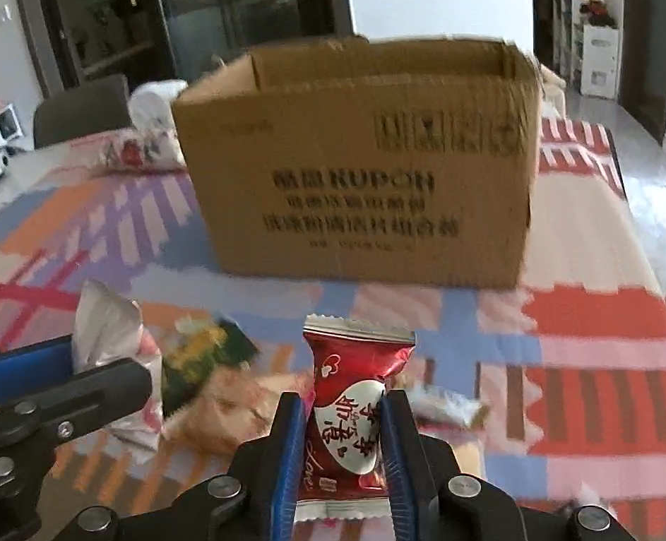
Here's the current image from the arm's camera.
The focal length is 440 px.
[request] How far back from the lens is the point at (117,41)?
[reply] 105.2 in
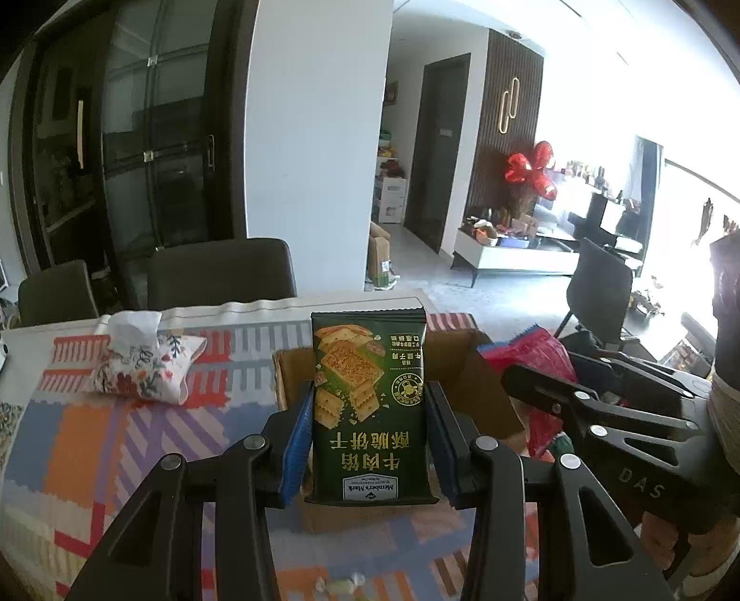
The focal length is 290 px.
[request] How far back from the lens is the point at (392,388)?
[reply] 4.3 in
